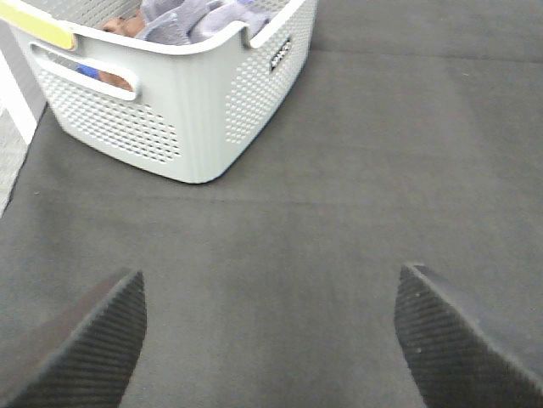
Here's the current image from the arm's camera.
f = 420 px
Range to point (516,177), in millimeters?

I'd say 537 mm.

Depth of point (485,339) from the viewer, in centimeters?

Point (485,339) sits about 8.0 cm away.

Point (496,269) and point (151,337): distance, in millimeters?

Roughly 358 mm.

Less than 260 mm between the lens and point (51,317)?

No

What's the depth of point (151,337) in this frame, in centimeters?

Its depth is about 38.2 cm.

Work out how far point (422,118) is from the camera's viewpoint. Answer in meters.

I'd say 0.599 m.

